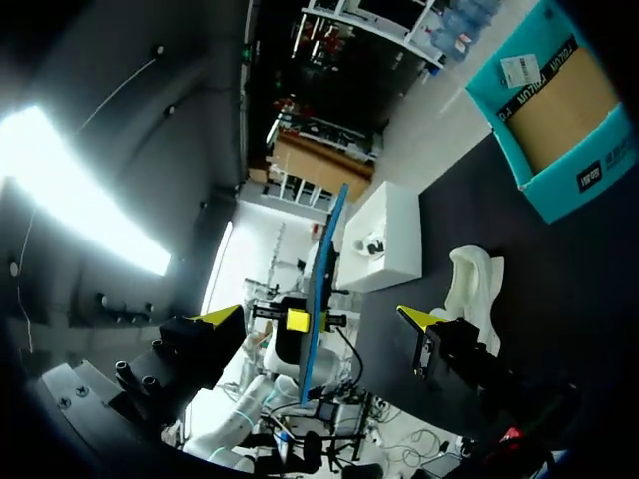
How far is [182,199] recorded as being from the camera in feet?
11.62

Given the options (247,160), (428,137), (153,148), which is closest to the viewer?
(428,137)

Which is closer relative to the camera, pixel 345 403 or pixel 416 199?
pixel 416 199

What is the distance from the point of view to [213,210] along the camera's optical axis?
491.0cm

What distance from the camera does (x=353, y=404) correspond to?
1494mm

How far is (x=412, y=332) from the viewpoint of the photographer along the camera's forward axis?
8.6 cm

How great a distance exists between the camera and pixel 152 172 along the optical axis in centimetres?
234.6

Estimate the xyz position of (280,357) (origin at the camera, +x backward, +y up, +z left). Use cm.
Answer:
(-29.3, -19.5, 6.6)

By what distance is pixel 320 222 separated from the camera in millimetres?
5304

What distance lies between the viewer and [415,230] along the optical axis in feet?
2.06

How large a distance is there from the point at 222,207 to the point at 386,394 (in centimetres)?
535.5

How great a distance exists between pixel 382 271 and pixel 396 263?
0.148ft

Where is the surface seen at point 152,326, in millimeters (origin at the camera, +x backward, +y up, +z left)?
(-2469, -1546, 2855)

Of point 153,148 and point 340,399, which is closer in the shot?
point 340,399

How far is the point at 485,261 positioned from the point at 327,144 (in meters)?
3.54

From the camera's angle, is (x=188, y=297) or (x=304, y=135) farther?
(x=188, y=297)

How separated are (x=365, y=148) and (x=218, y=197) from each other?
12.771ft

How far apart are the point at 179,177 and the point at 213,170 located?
4.512 feet

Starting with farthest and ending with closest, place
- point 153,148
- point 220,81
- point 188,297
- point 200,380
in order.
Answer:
point 188,297 → point 220,81 → point 153,148 → point 200,380

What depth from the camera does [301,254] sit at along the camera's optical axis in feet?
15.79

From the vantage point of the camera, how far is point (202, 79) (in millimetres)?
2325

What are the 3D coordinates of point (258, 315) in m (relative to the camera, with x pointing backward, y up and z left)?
(-0.291, -0.120, 0.095)

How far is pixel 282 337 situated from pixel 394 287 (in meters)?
0.51
